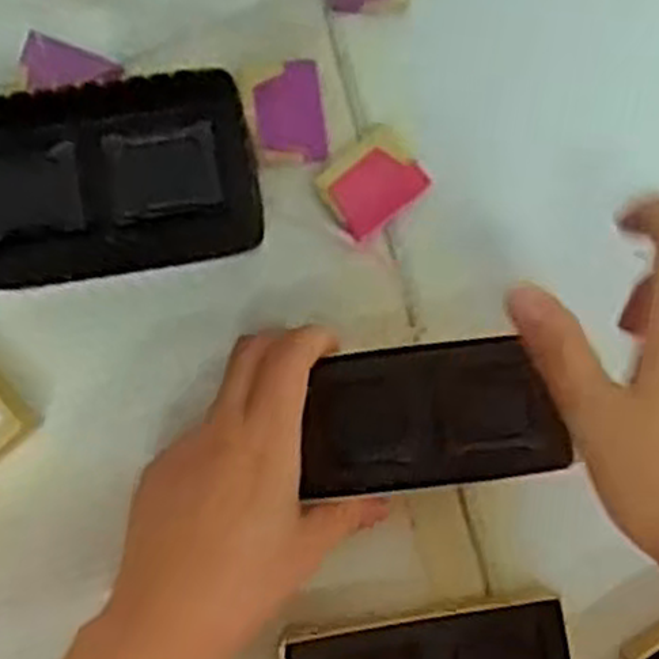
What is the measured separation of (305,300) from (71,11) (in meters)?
0.147

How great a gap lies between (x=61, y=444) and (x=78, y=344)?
0.044 metres

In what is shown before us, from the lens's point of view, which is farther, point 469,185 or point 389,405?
point 469,185

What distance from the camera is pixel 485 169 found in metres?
0.442

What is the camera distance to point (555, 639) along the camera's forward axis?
1.299ft

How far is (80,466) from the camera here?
43.9 centimetres

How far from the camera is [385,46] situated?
0.447 m

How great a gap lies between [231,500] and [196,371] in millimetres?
93

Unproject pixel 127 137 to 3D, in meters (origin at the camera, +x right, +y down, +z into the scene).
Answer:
(-0.071, -0.066, 0.385)

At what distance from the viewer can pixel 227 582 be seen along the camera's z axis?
350 mm

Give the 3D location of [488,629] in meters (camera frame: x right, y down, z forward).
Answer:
(0.063, 0.119, 0.398)

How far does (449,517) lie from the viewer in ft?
1.424

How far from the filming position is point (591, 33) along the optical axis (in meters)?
0.450

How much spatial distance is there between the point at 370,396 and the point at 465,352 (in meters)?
0.040

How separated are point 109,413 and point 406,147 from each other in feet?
0.544

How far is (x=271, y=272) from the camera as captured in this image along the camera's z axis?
437 mm

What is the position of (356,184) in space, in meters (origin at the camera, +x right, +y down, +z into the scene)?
(0.012, -0.059, 0.440)

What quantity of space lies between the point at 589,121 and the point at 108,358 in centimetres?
22.2

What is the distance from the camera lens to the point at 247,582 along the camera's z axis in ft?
1.166
